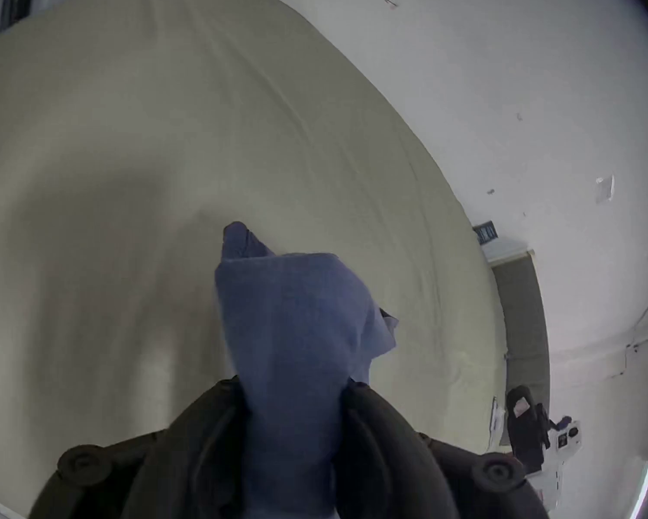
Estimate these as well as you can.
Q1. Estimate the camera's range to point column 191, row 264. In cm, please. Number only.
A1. 14.9

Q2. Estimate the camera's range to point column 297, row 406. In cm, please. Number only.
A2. 8.2

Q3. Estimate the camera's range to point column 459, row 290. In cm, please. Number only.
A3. 61.2

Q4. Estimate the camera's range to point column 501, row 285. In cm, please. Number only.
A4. 133.7

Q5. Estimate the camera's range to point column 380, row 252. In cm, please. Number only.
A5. 33.6

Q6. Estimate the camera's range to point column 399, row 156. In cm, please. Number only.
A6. 56.2

